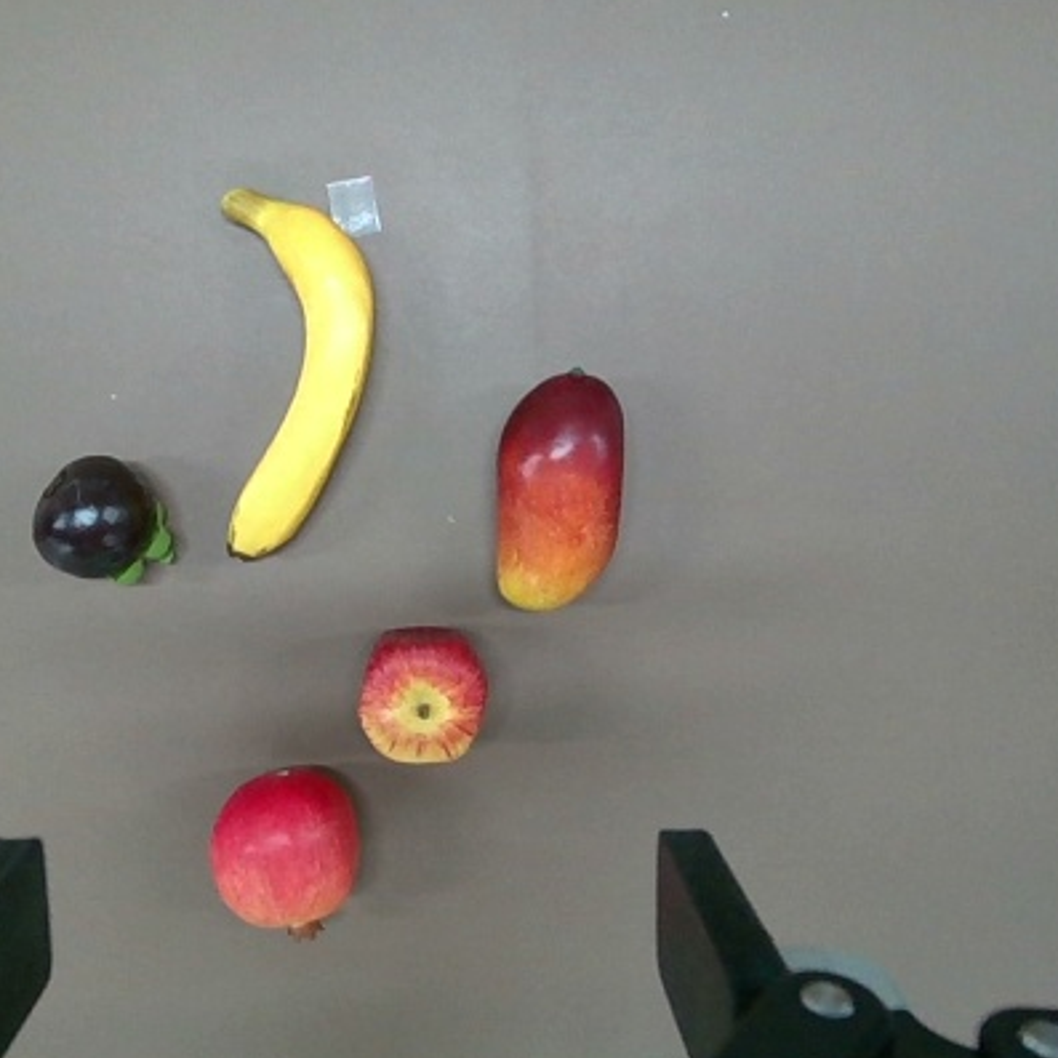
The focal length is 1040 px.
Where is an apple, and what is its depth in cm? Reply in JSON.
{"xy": [425, 680], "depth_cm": 50.3}
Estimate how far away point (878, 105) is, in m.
0.530
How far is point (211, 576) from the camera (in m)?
0.564
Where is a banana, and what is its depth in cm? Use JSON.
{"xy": [323, 267], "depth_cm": 51.4}
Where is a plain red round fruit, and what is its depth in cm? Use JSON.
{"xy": [289, 840], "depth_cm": 51.3}
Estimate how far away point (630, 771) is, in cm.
56.8
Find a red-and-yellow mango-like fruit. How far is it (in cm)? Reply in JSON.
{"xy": [560, 443], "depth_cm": 49.5}
